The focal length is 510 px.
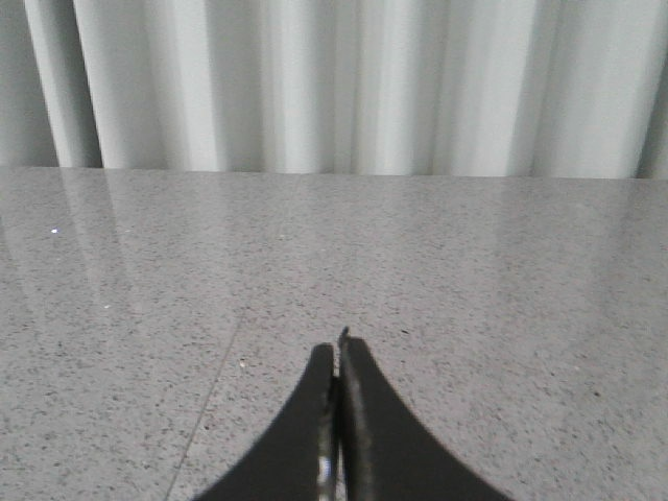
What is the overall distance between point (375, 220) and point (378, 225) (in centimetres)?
1.3

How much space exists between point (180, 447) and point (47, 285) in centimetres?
22.9

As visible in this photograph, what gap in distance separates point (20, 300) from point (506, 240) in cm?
43.6

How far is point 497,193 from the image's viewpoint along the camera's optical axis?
2.074 ft

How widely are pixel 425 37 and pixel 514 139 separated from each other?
0.578ft

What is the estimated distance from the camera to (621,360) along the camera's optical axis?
1.138ft

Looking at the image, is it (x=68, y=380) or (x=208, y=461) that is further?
(x=68, y=380)

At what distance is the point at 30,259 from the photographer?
47.5cm

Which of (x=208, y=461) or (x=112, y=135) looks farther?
(x=112, y=135)

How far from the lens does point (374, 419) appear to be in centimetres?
8.1

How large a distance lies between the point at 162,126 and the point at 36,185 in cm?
17.8

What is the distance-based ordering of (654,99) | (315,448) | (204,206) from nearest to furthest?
(315,448) < (204,206) < (654,99)

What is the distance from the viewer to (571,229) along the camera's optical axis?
0.537m

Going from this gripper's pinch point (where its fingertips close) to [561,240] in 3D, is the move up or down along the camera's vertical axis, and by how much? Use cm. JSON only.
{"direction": "up", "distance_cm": 3.0}

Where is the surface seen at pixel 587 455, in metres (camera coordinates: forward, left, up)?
(0.276, -0.137, -0.116)

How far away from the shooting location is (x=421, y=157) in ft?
2.304

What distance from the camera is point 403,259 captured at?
1.563 ft

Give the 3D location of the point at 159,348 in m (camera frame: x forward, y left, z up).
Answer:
(0.358, 0.119, -0.076)

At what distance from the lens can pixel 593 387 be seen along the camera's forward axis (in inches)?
12.71

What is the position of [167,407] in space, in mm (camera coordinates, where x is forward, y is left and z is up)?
(308, 97, -101)

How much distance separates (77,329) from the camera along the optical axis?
1.241 ft

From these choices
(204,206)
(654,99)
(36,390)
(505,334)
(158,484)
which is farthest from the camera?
(654,99)

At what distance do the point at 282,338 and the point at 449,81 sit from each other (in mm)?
451

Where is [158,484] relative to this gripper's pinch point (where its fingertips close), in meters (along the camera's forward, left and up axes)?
(0.144, 0.090, -0.092)

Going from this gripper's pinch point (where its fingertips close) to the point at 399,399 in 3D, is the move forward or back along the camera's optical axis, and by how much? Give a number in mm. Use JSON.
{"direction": "back", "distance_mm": 29}

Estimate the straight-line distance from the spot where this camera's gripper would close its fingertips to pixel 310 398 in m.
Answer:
0.030

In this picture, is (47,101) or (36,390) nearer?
(36,390)
